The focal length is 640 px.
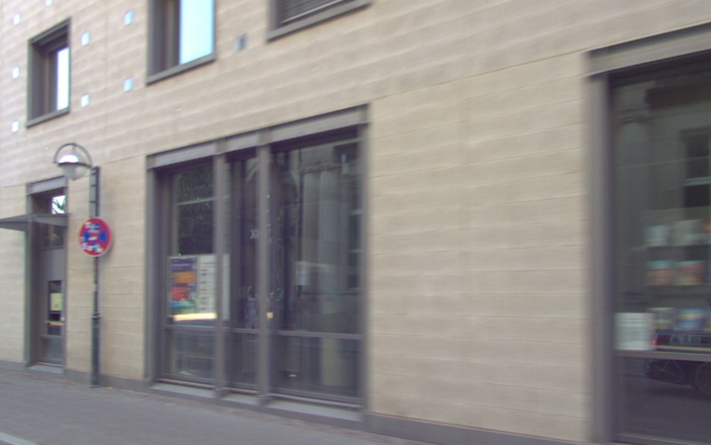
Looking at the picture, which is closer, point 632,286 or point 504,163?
point 632,286

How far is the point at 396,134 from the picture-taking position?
22.0 ft

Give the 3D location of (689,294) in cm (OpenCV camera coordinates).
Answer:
(261, 57, 546)

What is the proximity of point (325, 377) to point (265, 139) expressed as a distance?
5000 millimetres

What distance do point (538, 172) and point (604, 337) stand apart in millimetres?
1452

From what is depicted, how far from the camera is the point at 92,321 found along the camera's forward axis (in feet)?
31.3

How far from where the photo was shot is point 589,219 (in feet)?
18.4

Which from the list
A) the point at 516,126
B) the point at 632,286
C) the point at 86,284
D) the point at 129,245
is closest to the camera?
the point at 632,286

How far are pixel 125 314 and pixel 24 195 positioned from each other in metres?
3.82

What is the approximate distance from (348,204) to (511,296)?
13.1 ft

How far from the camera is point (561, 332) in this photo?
5.62 m

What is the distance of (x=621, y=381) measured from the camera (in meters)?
5.56

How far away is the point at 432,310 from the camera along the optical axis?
249 inches

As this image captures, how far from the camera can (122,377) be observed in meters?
9.00

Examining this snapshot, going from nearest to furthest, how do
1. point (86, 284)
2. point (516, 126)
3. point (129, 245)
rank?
1. point (516, 126)
2. point (129, 245)
3. point (86, 284)

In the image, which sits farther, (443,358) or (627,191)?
(443,358)

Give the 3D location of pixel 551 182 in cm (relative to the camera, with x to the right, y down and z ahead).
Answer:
(163, -32, 578)

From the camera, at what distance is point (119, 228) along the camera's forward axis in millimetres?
9290

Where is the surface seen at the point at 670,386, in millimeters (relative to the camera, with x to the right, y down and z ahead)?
(2473, 1275, 5401)

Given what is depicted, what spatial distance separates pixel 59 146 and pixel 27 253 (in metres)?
2.07

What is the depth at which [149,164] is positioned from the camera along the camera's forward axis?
9082mm

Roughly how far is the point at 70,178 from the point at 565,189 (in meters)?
7.04

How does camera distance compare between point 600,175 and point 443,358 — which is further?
point 443,358
